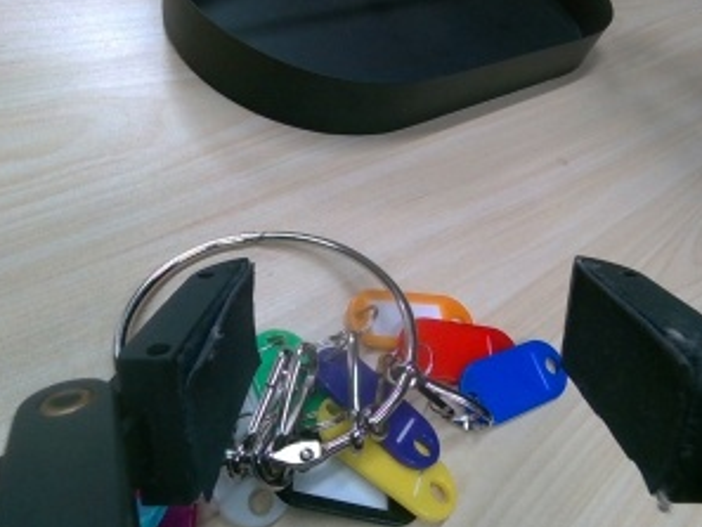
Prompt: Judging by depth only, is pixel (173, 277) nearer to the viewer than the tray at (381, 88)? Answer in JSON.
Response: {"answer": true}

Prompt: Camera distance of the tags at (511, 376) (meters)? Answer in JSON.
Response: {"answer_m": 0.177}

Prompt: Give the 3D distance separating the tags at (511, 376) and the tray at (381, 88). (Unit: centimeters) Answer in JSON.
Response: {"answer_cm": 12.6}

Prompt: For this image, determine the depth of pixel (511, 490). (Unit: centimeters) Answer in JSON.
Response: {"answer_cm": 16.1}

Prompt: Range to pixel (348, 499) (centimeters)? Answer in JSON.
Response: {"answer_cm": 14.2}

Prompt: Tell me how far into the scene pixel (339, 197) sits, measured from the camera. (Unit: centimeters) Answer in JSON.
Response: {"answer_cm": 21.0}

